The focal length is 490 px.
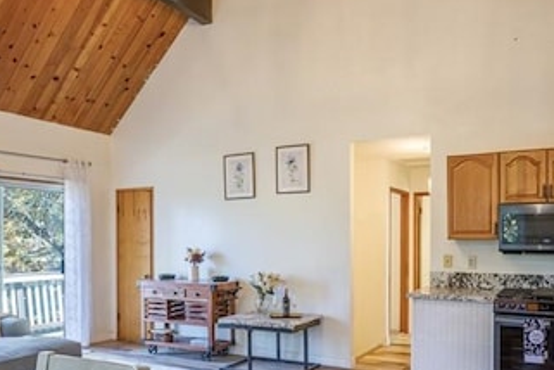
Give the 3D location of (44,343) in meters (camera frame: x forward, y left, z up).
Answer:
(4.00, 1.81, -1.27)

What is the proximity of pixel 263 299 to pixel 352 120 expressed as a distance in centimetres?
221

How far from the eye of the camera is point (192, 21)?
21.1 ft

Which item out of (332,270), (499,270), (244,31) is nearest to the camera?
(499,270)

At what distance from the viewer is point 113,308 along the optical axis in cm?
693

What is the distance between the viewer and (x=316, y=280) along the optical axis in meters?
5.20

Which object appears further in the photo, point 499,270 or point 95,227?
point 95,227

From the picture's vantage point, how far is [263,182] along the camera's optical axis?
224 inches

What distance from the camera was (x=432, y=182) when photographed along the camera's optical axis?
4606 mm

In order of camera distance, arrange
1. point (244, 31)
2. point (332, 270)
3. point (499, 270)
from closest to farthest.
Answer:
point (499, 270), point (332, 270), point (244, 31)

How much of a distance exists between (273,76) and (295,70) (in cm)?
29

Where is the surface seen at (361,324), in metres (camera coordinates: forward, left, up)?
(5.21, -0.95, -1.55)

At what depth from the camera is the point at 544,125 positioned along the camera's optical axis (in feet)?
13.4

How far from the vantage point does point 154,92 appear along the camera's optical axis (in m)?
6.78

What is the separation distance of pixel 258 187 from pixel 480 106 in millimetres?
2559

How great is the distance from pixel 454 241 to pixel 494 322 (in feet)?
3.41

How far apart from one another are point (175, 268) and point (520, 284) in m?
4.15

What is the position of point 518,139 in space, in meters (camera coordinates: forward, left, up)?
(4.19, -2.15, 0.40)

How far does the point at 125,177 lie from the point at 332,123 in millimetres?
3185

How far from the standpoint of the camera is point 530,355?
3.31 m

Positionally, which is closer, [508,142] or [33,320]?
[508,142]

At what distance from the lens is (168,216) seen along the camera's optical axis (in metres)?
6.49

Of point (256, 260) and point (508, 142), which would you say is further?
point (256, 260)
